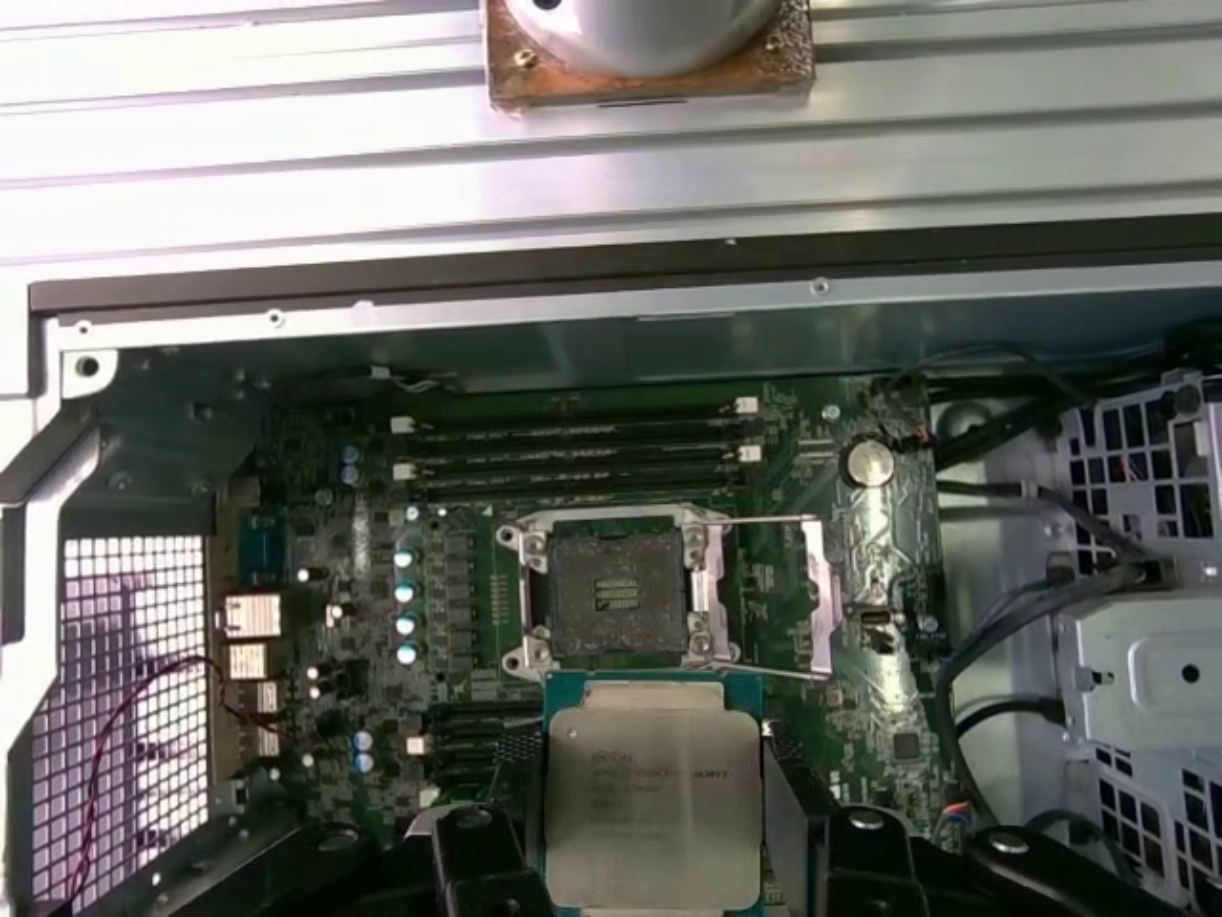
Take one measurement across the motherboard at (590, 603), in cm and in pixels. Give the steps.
True size ≈ 30.1 cm
Edges: (226, 603), (944, 603)
Apparent size = 944 - 226 = 718 px
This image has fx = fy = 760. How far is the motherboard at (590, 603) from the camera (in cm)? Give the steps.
Depth = focal length × true size / apparent size = 760 × 30.1 / 718 = 31.9 cm
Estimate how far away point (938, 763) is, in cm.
32.4
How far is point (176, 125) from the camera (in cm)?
36.0
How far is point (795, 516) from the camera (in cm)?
33.1
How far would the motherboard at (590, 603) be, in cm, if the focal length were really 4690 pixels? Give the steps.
Depth = focal length × true size / apparent size = 4690 × 30.1 / 718 = 196.6 cm
